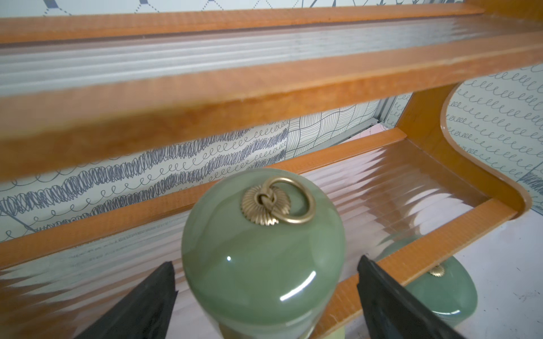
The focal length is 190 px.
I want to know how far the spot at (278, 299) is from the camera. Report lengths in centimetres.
6.5
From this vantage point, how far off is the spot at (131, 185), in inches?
10.9
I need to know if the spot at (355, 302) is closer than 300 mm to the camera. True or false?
True
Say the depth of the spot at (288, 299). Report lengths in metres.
0.066
